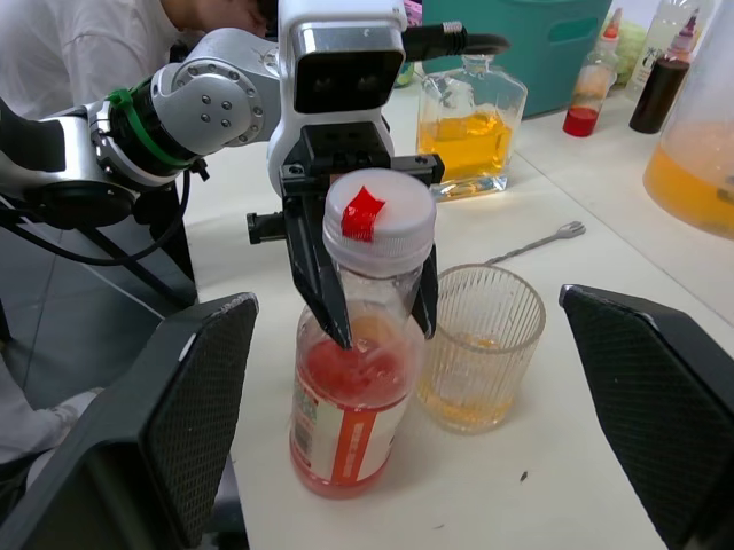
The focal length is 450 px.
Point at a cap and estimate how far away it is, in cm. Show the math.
Position in the image: (377, 219)
Edge pixels: (323, 217), (434, 229)
Span in pixels = √((434 - 323)² + (229 - 217)²) = 112 px
Real span ≈ 3.7 cm
Depth = focal length · real span / span in pixels = 450 · 3.7 / 112 = 14.9 cm
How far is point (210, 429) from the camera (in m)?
0.074
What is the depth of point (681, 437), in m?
0.066
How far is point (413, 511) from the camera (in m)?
0.260
